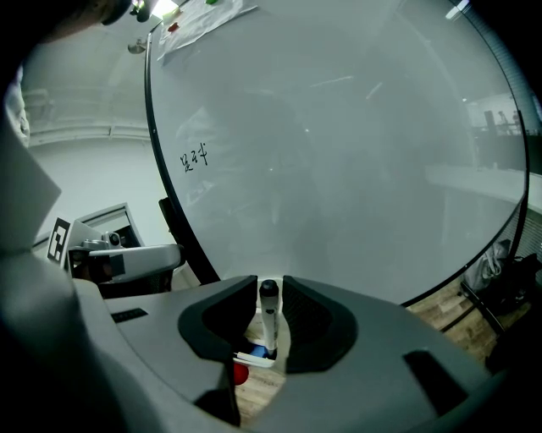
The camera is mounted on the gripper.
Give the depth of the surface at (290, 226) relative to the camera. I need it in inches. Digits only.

5.6

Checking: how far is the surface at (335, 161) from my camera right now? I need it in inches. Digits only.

4.4

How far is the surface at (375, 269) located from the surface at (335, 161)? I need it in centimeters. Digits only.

14.6

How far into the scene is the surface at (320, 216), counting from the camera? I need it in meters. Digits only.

0.130

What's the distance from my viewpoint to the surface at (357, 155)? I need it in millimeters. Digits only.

104

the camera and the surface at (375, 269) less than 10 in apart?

Yes.

